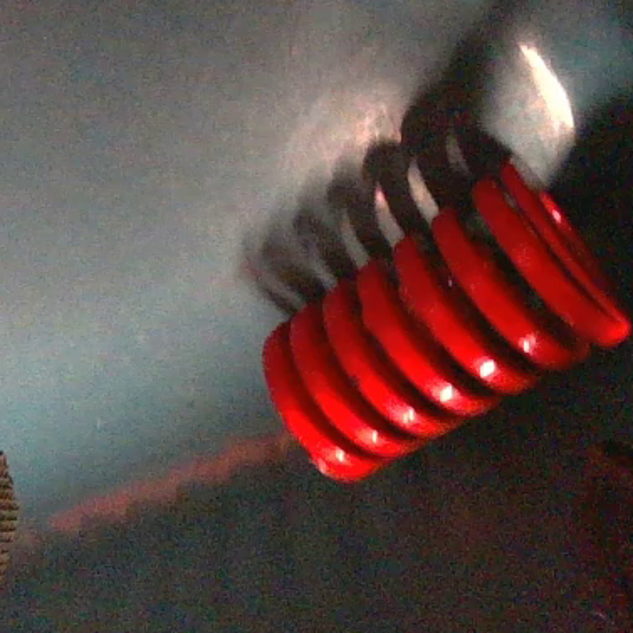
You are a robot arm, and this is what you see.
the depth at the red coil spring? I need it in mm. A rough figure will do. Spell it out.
Ninety-one millimetres.
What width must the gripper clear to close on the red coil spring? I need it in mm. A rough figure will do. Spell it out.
Twenty-six millimetres.
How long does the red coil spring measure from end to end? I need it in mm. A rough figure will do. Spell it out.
Fifty millimetres.
